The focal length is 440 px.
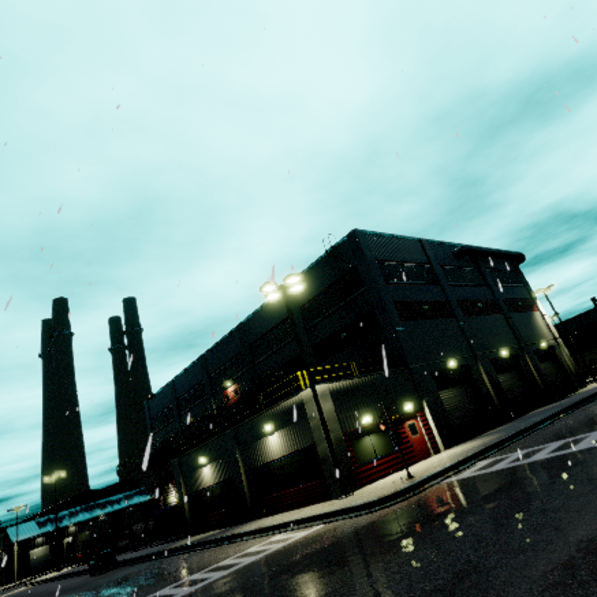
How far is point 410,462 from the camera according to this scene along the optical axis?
78.0 feet

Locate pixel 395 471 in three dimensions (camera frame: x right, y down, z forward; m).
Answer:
(4.92, 8.61, 22.87)

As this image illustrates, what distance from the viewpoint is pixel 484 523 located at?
8373 mm

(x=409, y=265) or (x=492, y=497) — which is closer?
(x=492, y=497)

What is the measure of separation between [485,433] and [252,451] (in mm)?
14247

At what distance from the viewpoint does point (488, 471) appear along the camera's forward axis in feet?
46.7

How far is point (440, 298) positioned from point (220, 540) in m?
21.5

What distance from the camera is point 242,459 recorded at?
2693 centimetres

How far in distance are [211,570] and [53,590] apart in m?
23.1

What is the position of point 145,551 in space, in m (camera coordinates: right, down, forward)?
(-10.55, 17.43, 33.26)

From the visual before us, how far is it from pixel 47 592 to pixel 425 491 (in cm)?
3003

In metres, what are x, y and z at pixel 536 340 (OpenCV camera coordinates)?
(21.87, 3.86, 39.90)

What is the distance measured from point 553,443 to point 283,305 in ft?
79.5

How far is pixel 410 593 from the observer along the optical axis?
6304mm

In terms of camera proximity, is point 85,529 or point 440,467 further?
point 85,529

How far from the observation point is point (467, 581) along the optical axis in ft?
19.5

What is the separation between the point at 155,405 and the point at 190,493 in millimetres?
26709

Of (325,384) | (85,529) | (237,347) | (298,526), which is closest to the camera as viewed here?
(298,526)

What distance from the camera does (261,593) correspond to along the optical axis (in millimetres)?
9451

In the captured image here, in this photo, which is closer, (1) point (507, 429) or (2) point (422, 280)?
(1) point (507, 429)

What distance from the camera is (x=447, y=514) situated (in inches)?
407

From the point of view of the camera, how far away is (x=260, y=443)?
2556cm

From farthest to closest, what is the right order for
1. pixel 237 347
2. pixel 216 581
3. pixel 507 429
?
1. pixel 237 347
2. pixel 507 429
3. pixel 216 581
